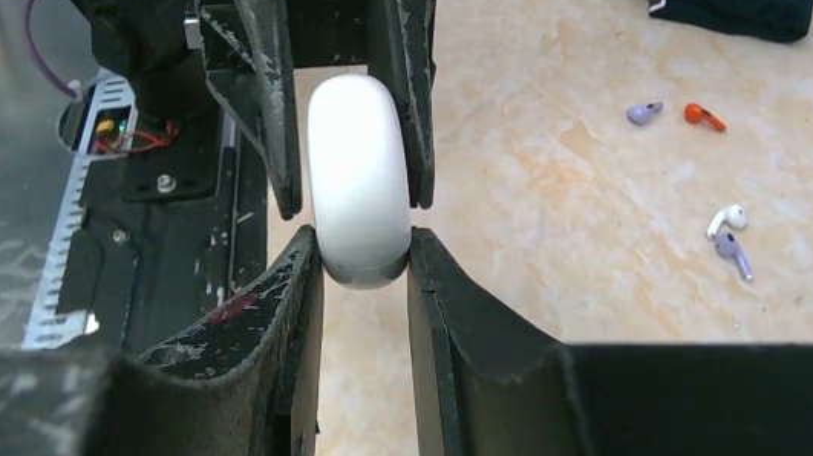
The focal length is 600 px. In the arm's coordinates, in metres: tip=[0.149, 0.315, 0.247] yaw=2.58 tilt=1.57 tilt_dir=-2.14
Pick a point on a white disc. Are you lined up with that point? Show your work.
White disc: pixel (355, 159)
Where the gripper would land if lowered vertically: (373, 239)
Gap right in the picture ≈ -0.002 m
Gap up in the picture ≈ -0.005 m (measured in the arm's xy plane; from this camera angle, the point appears above the landing spot)
Picture right, in the arm's axes = (cos(yaw), sin(yaw)) = (cos(2.58), sin(2.58)) = (-0.846, 0.533)
Picture up, in the arm's axes = (-sin(yaw), cos(yaw)) = (-0.533, -0.846)
Move = gap right × picture right + gap up × picture up = -0.002 × (-0.846, 0.533) + (-0.005) × (-0.533, -0.846) = (0.004, 0.003) m
Goal = tip + move = (0.149, 0.315) + (0.004, 0.003) = (0.153, 0.318) m
Distance to move = √(0.004² + 0.003²) = 0.005 m
Lined up (within 0.02 m)? 0.005 < 0.02, so yes
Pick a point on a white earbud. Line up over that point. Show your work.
White earbud: pixel (731, 214)
Where the gripper would land if lowered vertically: (373, 239)
Gap right in the picture ≈ 0.233 m
Gap up in the picture ≈ 0.148 m
Picture right, in the arm's axes = (cos(yaw), sin(yaw)) = (cos(2.58), sin(2.58)) = (-0.846, 0.533)
Picture up, in the arm's axes = (-sin(yaw), cos(yaw)) = (-0.533, -0.846)
Move = gap right × picture right + gap up × picture up = 0.233 × (-0.846, 0.533) + 0.148 × (-0.533, -0.846) = (-0.276, -0.001) m
Goal = tip + move = (0.149, 0.315) + (-0.276, -0.001) = (-0.127, 0.314) m
Distance to move = √((-0.276)² + (-0.001)²) = 0.276 m
Already lined up (within 0.02 m)? 0.276 ≥ 0.02, so no
